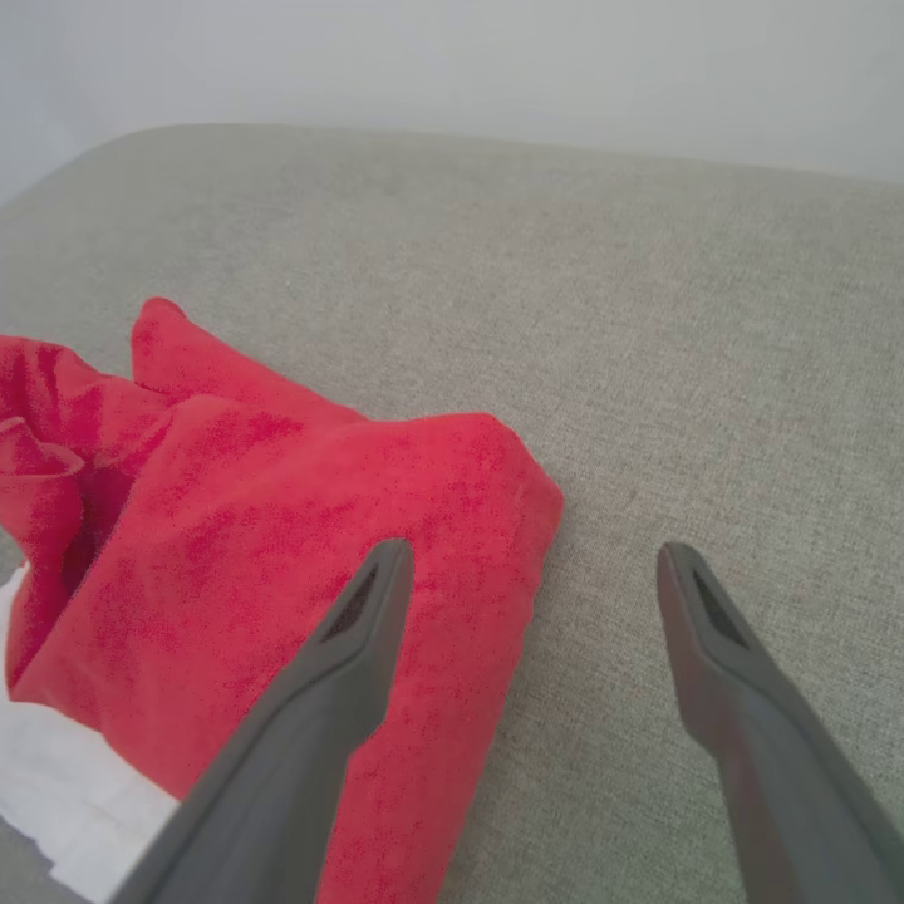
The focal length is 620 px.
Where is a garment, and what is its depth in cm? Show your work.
Position in the image: (193, 491)
Edge pixels: (132, 766), (273, 373)
Apparent size = sqrt((273 - 132)^2 + (766 - 373)^2) = 418 px
Physical size ≈ 11.7 cm
Distance from the camera = focal length * physical size / apparent size = 620 * 11.7 / 418 = 17.4 cm
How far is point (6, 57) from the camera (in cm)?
80.0
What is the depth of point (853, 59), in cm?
39.9
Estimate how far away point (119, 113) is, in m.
0.795
